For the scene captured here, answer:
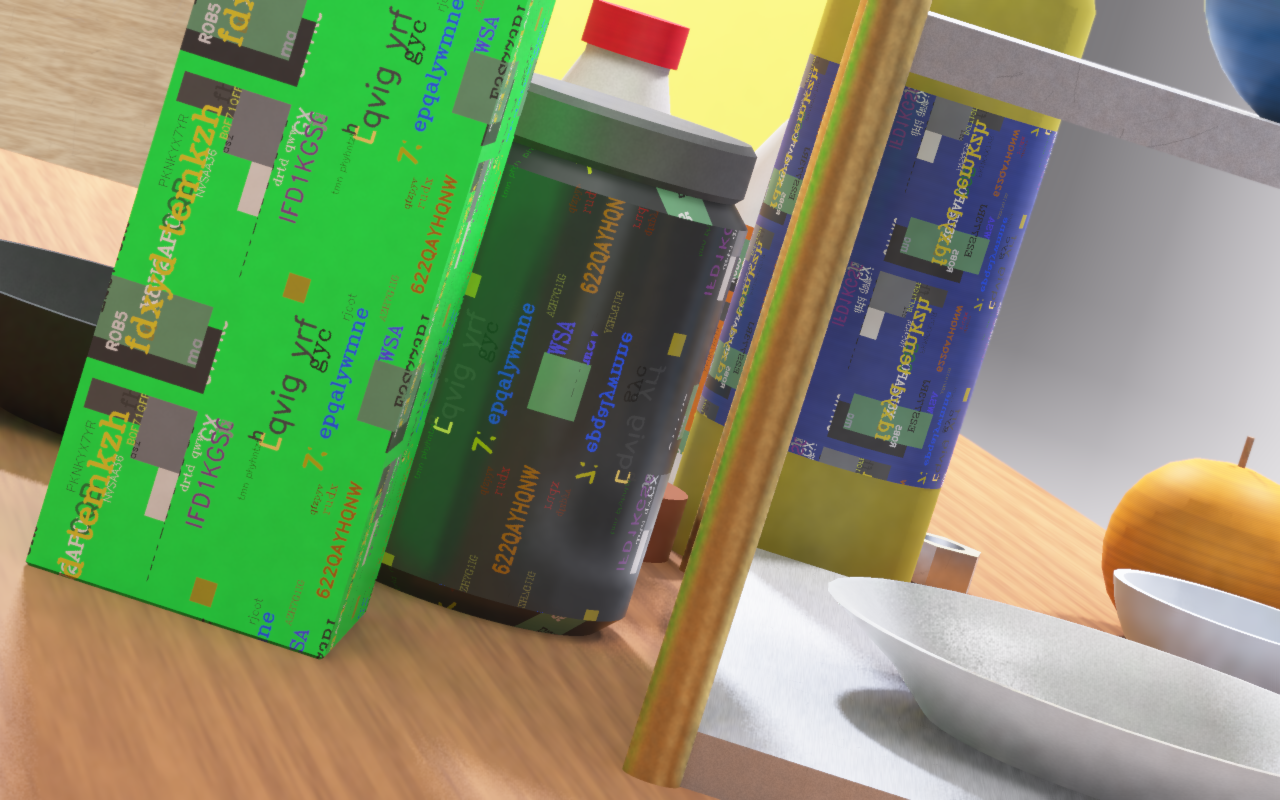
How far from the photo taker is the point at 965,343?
1.24m

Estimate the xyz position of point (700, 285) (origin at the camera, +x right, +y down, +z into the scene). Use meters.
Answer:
(0.015, -0.028, 1.044)

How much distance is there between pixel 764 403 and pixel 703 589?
42 mm

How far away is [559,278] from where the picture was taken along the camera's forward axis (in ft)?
3.37

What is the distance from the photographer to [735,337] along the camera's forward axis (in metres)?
1.25

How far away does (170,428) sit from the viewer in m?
0.93

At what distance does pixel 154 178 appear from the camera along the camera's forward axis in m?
0.92

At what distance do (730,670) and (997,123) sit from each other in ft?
0.90

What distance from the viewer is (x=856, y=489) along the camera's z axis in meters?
1.24

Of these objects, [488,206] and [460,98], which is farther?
[488,206]

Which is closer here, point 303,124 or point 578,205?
point 303,124

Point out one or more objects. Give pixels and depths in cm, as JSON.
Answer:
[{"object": "nut", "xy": [945, 564], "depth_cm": 134.7}]

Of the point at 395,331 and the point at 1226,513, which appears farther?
the point at 1226,513

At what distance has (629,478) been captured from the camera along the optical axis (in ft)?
3.43

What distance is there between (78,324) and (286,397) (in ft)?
0.55

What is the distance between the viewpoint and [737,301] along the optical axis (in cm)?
125.5

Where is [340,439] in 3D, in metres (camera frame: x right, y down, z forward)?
(-0.065, 0.009, 0.924)

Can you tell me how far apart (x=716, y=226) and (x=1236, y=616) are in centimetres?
34.9
